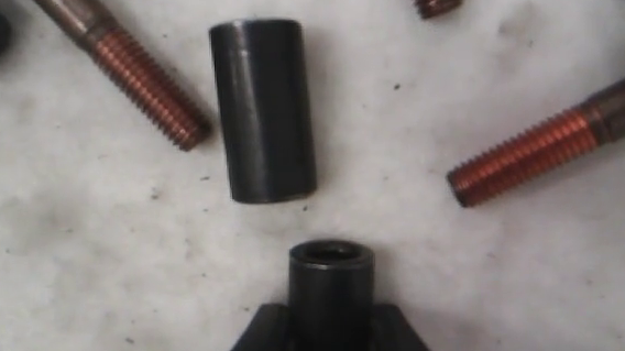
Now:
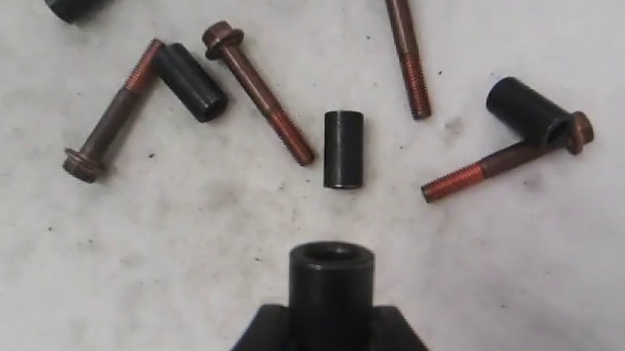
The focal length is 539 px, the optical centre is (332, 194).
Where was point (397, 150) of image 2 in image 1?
[390, 93]
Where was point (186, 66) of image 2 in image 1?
out of view
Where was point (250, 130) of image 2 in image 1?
[70, 79]
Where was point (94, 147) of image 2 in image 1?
out of view
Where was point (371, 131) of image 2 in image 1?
[325, 57]
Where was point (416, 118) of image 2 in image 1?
[427, 14]
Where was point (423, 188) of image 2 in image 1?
[451, 177]
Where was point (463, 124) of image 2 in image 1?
[542, 20]
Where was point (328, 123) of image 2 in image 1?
[220, 56]
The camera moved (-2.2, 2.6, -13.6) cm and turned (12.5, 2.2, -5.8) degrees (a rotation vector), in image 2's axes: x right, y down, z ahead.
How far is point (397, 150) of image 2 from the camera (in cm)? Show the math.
Same point in image 1: (390, 93)
Lens distortion: small
With the camera's turn undone = (390, 93) rotated by (-12.5, -2.2, 5.8) degrees = (372, 217)
Disparity in y = 217 − 150 = 67 px
Pixels from centre = 217 − 194 = 23 px
Depth = (focal length × move down − pixels from centre × move ahead) / disparity = (539 × 2.6 − 23 × (-13.6)) / 67 = (1401.4 − (-312.8)) / 67 = 1714.2 / 67 = 25.6 cm
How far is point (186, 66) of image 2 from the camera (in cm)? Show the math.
Same point in image 1: out of view, so can't triangulate
Depth ≈ 24.5 cm
